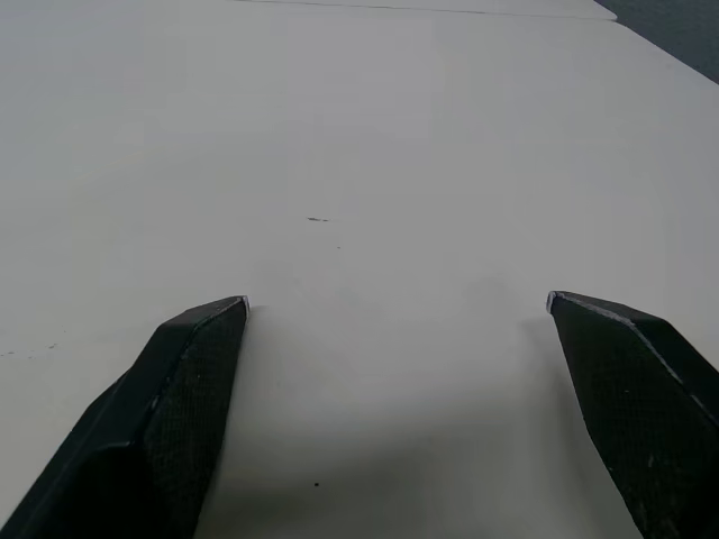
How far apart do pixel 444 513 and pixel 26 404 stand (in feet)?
0.274

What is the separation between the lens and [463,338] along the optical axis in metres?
0.106

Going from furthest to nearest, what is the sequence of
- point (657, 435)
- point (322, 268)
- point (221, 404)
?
point (322, 268) → point (221, 404) → point (657, 435)

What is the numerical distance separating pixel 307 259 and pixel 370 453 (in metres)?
0.052

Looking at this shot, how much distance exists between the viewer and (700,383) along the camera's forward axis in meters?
0.062

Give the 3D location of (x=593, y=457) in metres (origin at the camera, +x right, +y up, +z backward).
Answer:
(0.048, -0.037, -0.089)

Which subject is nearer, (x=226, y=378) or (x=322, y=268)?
(x=226, y=378)

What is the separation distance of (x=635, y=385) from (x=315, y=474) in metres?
0.057

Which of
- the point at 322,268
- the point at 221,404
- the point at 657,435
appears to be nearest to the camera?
the point at 657,435

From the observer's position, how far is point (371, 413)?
3.62 inches

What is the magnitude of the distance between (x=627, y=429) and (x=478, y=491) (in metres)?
0.029

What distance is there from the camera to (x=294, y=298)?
0.110 m

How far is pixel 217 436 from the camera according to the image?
82 mm

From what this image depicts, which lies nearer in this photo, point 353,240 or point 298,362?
point 298,362

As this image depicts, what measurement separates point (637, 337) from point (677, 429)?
0.047 ft

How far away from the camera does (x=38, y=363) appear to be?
9.3cm

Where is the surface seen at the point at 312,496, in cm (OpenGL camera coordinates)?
(-0.7, -4.1, -8.0)

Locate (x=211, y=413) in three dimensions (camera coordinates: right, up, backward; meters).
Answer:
(-0.024, -0.024, -0.076)

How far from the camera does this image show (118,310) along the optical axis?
0.102m

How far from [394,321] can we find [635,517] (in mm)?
58

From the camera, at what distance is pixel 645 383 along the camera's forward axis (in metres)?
0.067

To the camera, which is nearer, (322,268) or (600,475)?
(600,475)

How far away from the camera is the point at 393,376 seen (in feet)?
0.322
